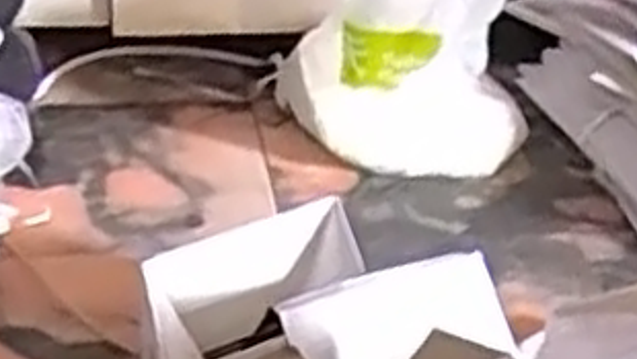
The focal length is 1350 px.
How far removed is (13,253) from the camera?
159.9cm

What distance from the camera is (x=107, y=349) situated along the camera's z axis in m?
1.49

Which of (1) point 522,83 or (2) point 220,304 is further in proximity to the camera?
(1) point 522,83

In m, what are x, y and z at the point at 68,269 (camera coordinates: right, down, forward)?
(-0.298, 0.109, 1.636)

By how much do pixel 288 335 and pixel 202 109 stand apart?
0.73m

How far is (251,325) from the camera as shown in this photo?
143.7 cm

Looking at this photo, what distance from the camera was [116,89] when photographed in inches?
79.14

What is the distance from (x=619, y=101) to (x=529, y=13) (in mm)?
231

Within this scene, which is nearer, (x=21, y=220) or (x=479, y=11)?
(x=21, y=220)

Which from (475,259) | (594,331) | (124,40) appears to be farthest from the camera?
(124,40)

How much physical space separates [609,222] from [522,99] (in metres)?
0.27

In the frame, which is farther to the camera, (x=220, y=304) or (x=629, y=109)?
(x=629, y=109)

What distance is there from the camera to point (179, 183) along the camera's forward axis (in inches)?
71.71

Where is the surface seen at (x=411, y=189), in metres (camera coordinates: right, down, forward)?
(0.130, 0.014, 1.865)

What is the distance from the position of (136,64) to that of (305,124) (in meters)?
0.28

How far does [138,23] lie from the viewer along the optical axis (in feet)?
6.64

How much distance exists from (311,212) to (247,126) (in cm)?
54.7

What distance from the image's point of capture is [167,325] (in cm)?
140.2

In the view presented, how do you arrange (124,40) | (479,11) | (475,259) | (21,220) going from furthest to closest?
(124,40) → (479,11) → (21,220) → (475,259)

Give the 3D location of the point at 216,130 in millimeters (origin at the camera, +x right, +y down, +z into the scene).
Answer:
(-149, -73, 2004)

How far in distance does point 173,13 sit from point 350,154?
0.37 meters

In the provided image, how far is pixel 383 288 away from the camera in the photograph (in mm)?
1390

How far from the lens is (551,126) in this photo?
1950 millimetres
